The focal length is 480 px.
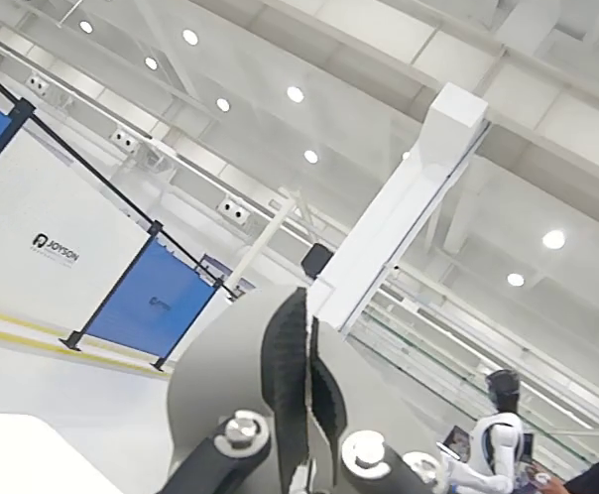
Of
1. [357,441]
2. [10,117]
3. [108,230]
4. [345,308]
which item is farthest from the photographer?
[345,308]

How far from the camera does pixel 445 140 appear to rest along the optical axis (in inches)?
204.39

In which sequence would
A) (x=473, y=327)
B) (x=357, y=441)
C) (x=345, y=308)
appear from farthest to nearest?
(x=473, y=327), (x=345, y=308), (x=357, y=441)

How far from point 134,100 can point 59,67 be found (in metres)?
1.229

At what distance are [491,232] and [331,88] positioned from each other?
116.37 inches

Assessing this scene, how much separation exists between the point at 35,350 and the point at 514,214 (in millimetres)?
5646

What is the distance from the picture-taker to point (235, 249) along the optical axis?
747.0 centimetres

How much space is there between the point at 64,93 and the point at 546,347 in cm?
847.6

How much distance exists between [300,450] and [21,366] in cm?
306.2

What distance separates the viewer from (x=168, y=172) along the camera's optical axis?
25.818 ft

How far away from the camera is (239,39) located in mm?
7008

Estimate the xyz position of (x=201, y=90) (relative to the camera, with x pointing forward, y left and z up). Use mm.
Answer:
(8170, 1558, 2472)

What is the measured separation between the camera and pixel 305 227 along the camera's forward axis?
7.496 metres

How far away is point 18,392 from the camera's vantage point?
2.373 m

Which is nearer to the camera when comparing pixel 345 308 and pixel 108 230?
pixel 108 230

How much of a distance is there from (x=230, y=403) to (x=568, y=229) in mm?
6541

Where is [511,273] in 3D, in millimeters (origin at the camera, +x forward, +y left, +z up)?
(7016, -3190, -373)

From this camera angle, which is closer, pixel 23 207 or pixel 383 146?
pixel 23 207

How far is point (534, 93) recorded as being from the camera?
529.8 centimetres

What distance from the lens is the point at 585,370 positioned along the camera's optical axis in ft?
22.140

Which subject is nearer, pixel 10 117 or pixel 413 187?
pixel 10 117

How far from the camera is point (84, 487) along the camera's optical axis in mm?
625

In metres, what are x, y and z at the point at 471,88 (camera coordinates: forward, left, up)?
(5.459, -1.901, 1.736)
